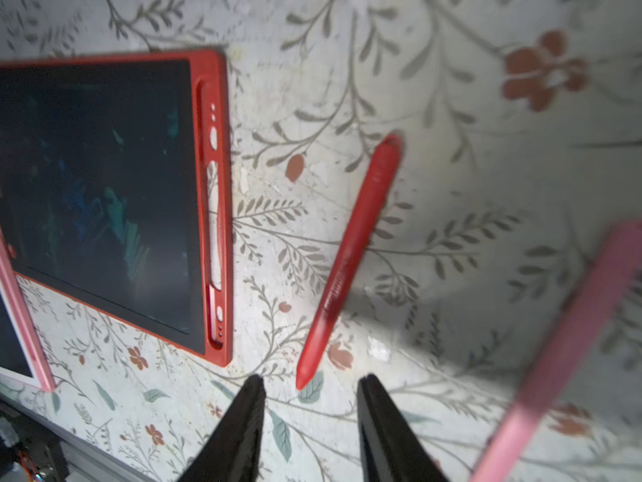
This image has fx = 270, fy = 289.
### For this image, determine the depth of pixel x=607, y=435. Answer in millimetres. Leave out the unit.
90

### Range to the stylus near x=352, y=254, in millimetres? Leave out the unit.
105

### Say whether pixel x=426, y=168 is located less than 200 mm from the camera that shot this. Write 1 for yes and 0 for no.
1

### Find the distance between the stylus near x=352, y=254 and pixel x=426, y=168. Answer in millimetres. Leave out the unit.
39

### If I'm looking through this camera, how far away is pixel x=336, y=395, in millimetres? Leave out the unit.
128

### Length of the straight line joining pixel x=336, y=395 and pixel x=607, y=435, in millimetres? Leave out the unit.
94

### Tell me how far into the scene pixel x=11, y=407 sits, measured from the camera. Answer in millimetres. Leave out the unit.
325

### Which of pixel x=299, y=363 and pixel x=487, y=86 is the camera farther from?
pixel x=299, y=363

